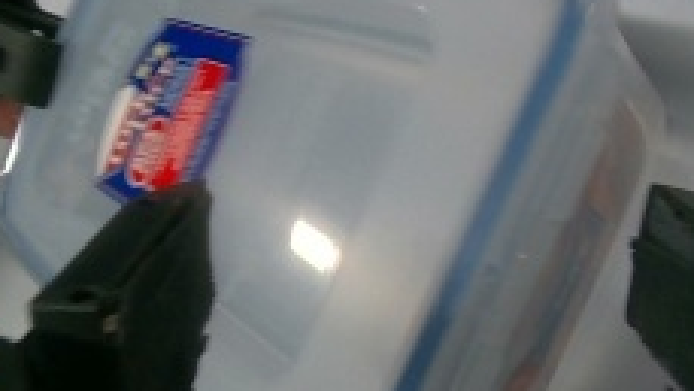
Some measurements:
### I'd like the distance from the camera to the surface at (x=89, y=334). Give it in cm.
The depth is 6.9 cm.

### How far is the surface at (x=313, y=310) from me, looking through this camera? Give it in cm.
Approximately 13.0 cm.

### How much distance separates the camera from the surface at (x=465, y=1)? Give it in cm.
Looks like 13.3 cm.

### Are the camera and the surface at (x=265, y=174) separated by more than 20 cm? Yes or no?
no

